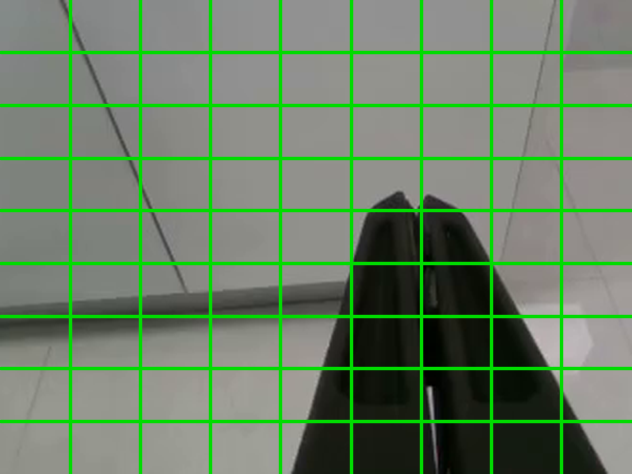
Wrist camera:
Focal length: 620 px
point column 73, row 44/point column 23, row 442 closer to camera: point column 73, row 44
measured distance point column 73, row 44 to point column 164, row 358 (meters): 0.44
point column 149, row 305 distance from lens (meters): 0.87
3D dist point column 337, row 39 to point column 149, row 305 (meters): 0.51
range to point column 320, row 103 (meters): 0.56
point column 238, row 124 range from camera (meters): 0.58
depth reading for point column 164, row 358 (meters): 0.83
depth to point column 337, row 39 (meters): 0.51
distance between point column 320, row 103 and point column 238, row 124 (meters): 0.08
